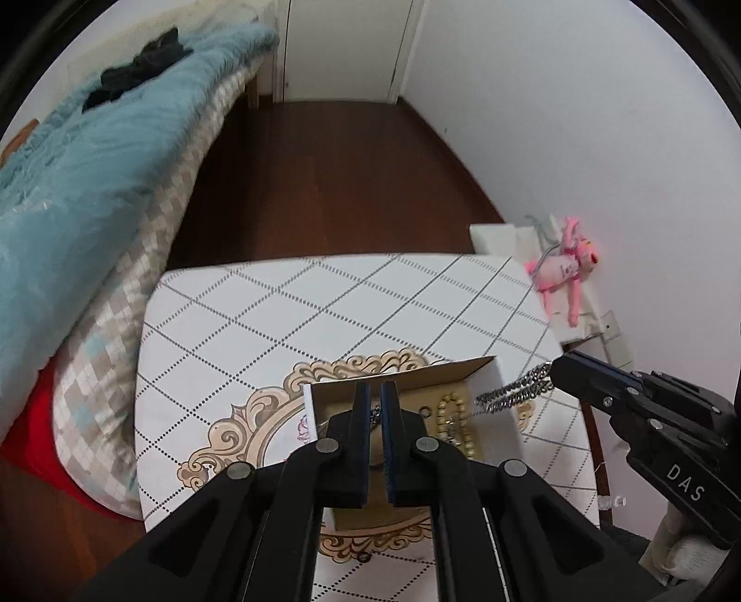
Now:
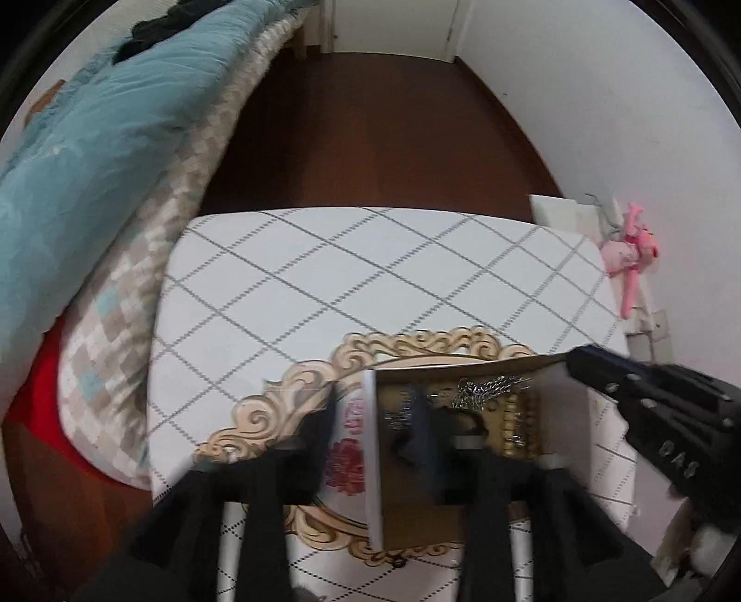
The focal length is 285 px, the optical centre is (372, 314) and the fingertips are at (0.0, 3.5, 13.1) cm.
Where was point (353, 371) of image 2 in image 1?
[301, 393]
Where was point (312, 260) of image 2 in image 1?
[265, 306]
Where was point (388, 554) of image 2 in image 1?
[353, 550]
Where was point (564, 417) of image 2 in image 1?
[492, 418]
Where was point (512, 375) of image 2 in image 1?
[441, 385]
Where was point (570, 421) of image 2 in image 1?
[497, 422]
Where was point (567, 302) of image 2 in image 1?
[491, 318]
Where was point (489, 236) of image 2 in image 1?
[414, 270]
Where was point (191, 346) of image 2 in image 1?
[169, 381]
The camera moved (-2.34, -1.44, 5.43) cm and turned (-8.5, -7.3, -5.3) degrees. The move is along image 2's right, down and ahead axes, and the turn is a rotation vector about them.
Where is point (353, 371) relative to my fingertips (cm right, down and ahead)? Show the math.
In image 1: (301, 393)
Lens distortion: too large to triangulate
Depth by eye ≈ 22.7 cm
Right of the camera = (x - centre x) × depth / focal length = (353 - 372) × 22.7 / 285 = -1.5 cm
Down from the camera = (y - centre y) × depth / focal length = (371 - 314) × 22.7 / 285 = 4.5 cm
From the fingertips = (right, down, depth) - fingertips = (-1.5, 4.5, 22.7) - (0.0, 3.5, 13.1) = (-1.5, 1.0, 9.6) cm
Between the fingers? no
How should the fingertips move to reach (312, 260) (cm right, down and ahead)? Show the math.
In image 1: (265, 306)
Lens distortion: small
Corrected for the turn = (265, 306) rotated by (8.5, 7.3, 5.3) degrees = (306, 256)
Disparity in x = 306 - 312 = -6 px, too small to triangulate
Depth by eye ≈ 25.6 cm
Right of the camera ≈ -5.5 cm
Down from the camera ≈ -5.0 cm
From the fingertips = (right, down, depth) - fingertips = (-5.5, -5.0, 25.6) - (0.0, 3.5, 13.1) = (-5.5, -8.5, 12.5) cm
Between the fingers? no
